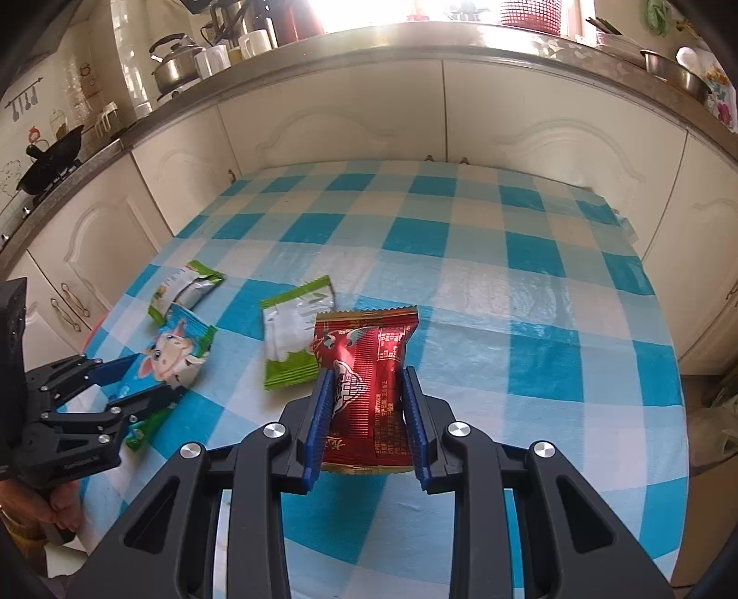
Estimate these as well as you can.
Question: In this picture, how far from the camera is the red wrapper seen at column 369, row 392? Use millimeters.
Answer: Estimated at 109 millimeters.

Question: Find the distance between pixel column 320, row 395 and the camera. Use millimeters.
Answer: It's 96 millimeters away.

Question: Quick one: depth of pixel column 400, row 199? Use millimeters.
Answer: It's roughly 309 millimeters from the lens.

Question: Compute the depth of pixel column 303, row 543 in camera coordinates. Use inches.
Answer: 4.1 inches, roughly.

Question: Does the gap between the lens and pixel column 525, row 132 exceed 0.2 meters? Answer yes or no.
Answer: yes

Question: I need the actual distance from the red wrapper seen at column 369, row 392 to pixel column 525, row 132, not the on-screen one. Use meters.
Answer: Somewhere around 0.395 meters.

